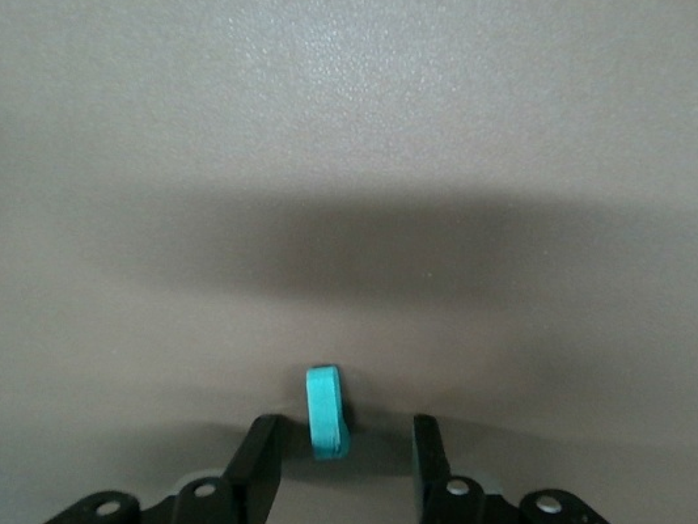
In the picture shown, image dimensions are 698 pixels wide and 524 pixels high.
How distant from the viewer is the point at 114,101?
0.14 m

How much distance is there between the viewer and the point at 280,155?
0.456 ft

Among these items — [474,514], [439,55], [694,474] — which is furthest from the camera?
[694,474]

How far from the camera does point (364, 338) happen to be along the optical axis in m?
0.15

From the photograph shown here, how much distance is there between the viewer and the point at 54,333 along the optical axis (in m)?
0.16

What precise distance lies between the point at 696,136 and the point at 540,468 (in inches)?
4.16

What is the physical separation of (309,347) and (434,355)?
3.7 centimetres

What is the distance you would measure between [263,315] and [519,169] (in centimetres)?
8.3

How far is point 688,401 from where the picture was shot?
145 millimetres

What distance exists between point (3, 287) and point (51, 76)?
63mm

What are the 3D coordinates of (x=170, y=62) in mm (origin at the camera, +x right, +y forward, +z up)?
(-47, 136, 53)

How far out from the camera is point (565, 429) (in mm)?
150

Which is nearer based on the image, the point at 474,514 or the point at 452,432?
the point at 474,514

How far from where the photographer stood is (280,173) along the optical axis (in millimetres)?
140

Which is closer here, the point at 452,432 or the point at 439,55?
the point at 439,55

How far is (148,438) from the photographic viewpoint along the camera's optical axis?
0.16 m

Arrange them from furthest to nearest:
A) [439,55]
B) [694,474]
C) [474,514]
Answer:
[694,474], [439,55], [474,514]

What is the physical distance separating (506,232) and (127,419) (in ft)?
0.42

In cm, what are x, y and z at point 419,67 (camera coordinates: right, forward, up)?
(1.9, 13.1, 5.1)

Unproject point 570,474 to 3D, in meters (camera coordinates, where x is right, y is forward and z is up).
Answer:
(0.068, 0.154, -0.066)

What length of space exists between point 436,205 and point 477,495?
0.239 ft

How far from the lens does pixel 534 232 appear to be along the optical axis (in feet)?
0.45
